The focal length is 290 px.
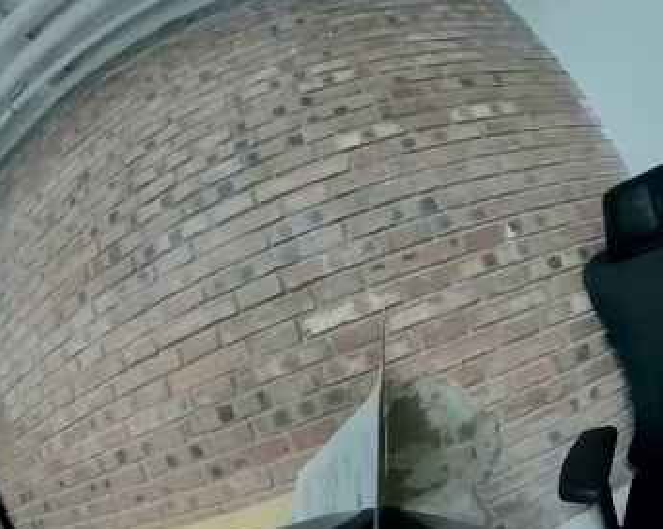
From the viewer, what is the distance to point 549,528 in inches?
16.09

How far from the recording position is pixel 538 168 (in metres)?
0.705

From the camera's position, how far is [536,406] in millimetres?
525

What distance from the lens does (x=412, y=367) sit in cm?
59.5

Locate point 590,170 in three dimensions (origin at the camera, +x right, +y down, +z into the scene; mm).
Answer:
(724, -338, 691)

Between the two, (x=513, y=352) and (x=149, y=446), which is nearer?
(x=513, y=352)

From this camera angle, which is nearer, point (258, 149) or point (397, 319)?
point (397, 319)

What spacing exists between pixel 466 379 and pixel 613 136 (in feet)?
3.060

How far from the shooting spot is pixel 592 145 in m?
0.716

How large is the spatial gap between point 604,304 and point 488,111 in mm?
614

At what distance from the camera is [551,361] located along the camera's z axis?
0.552m

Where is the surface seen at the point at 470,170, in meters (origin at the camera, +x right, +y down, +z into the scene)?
(0.340, -0.257, 0.720)

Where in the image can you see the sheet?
[341,464]

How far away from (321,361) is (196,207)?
0.521 meters

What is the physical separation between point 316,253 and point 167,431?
1.908 ft

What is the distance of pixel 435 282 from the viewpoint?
2.117ft

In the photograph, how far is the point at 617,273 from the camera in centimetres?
52.6
